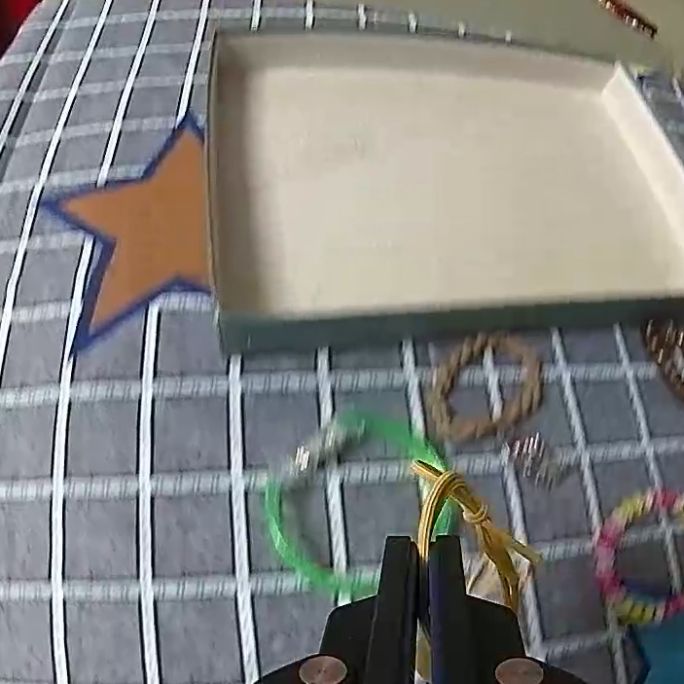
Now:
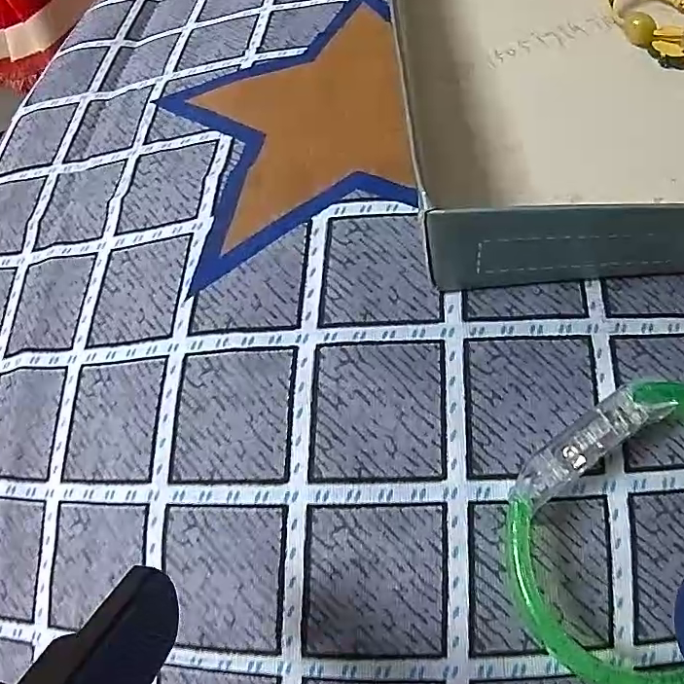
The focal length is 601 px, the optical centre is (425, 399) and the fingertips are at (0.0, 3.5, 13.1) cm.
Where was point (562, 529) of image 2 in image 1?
[299, 502]
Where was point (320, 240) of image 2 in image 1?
[153, 322]
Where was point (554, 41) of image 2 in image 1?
[332, 160]
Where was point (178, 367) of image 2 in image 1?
[65, 405]
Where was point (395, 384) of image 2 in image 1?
[200, 415]
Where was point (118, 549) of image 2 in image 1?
[32, 527]
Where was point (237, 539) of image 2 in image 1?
[109, 514]
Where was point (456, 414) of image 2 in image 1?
[236, 432]
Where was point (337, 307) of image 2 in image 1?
[164, 366]
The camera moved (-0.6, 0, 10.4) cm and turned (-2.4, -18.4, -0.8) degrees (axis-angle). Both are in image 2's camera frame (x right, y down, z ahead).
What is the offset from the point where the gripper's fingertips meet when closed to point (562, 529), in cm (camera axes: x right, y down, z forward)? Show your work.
Same point in image 1: (299, 502)
Lens distortion: too large to triangulate
Depth by eye ≈ 13.9 cm
Right of the camera ≈ 3.3 cm
Down from the camera ≈ 3.1 cm
From the fingertips = (right, down, depth) - fingertips = (3.3, 3.1, 13.9) - (0.0, 3.5, 13.1) = (3.3, -0.4, 0.8) cm
Between the fingers? maybe
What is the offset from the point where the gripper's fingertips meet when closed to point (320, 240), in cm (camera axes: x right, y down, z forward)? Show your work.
Same point in image 1: (153, 322)
Lens distortion: large, but it mostly cancels out here
Corrected for the turn = (153, 322) rotated by (2.4, 18.4, 0.8) degrees = (363, 301)
Parallax in y = 301 - 240 = 61 px
Pixels from centre = 301 - 399 = -98 px
Depth = (focal length · move down - pixels from centre · move ahead) / parallax = (601 · 0 - (-98) · 10.4) / 61 = (0 - (-1019.2)) / 61 = 1019.2 / 61 = 16.7 cm
Right of the camera ≈ -3.0 cm
Down from the camera ≈ -4.6 cm
From the fingertips = (right, down, depth) - fingertips = (-3.0, -4.6, 16.7) - (0.0, 3.5, 13.1) = (-3.0, -8.1, 3.6) cm
Between the fingers? no
